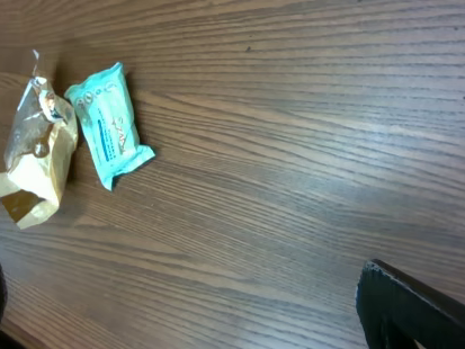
estimated 3D distance, the teal packet near (98,97) to the brown packet near (28,187): 5.2 inches
the brown packet near (28,187) breadth: 2.9 inches
the teal packet near (98,97) depth: 16.2 inches
